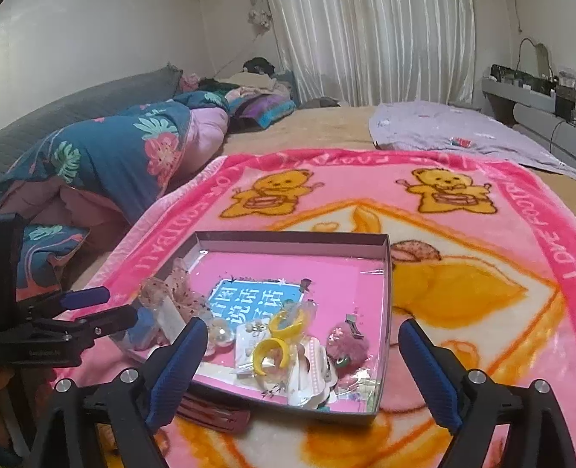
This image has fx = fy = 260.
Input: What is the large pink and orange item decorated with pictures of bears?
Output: A blanket
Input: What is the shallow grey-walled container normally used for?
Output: Holding small items
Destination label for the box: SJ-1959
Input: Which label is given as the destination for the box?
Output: SJ-1959
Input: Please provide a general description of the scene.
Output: A shallow open box holding several small, colourful items rests on a bed covered with a pink and orange blanket. Folded fabrics and a dark blue floral quilt lie towards the back and left, near a pale wall and a curtain. Black equipment is visible at the lower edges of the view.
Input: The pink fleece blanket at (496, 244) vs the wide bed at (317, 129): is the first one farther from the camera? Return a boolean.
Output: False
